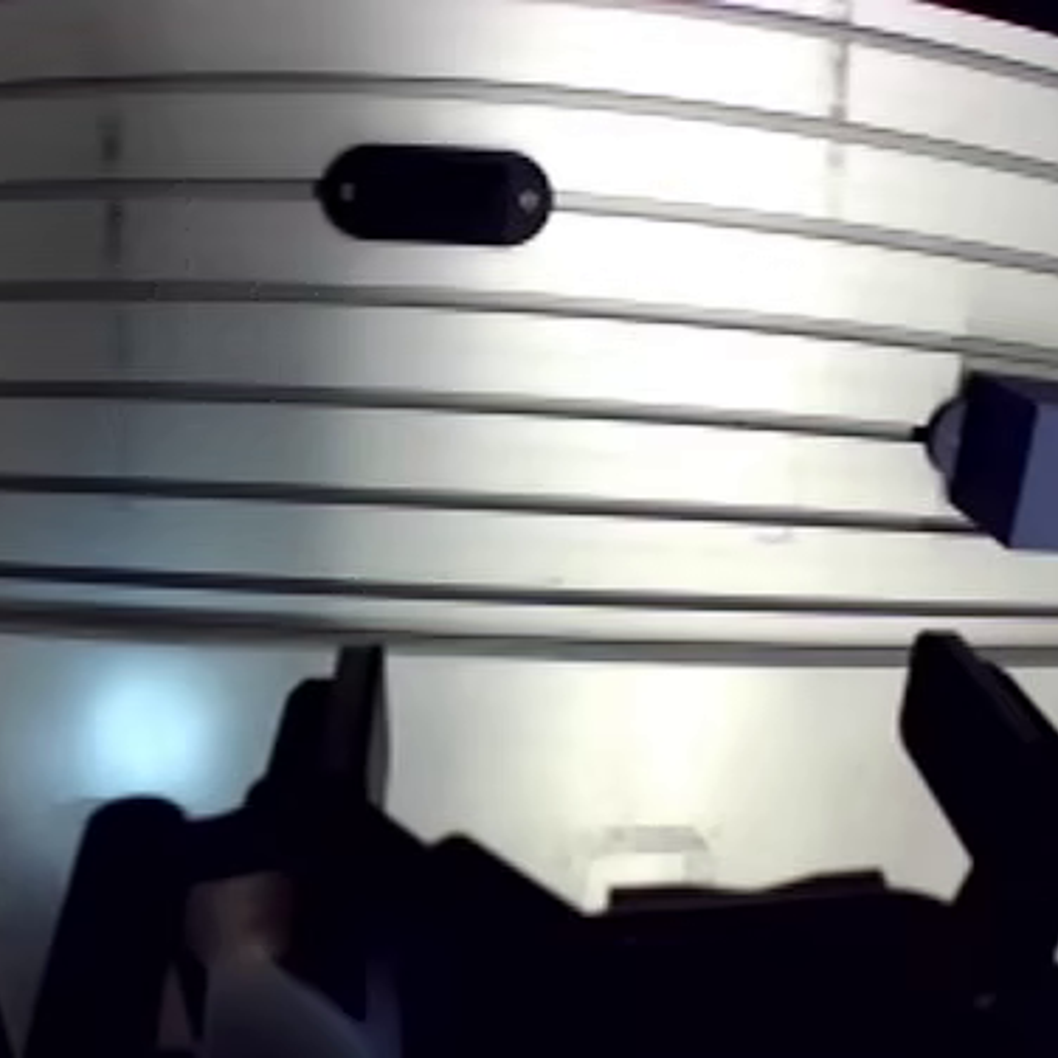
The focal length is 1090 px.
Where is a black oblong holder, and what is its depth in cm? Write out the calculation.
Pixel: (437, 195)
Edge pixels: (313, 189), (552, 200)
Span in pixels = sqrt((552 - 313)**2 + (200 - 189)**2) = 239 px
Actual span ~ 10.8 cm
Distance = focal length * actual span / span in pixels = 1090 * 10.8 / 239 = 49.3 cm
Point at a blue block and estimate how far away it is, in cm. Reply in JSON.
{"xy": [1048, 465], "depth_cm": 46.5}
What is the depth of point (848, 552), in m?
0.55
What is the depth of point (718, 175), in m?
0.48
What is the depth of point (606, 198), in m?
0.49
